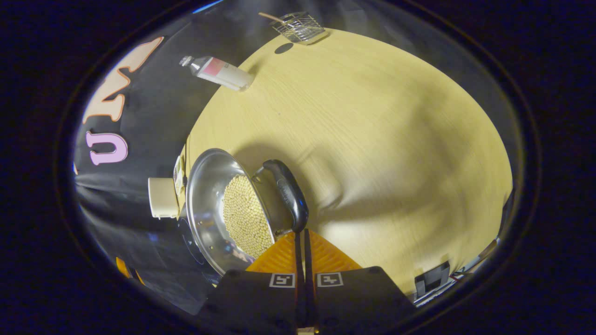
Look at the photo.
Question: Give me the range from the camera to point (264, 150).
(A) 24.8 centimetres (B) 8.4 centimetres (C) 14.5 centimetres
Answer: A

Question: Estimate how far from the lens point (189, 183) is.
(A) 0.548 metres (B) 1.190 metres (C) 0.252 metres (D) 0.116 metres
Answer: C

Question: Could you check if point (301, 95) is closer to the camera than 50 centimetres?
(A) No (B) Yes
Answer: B

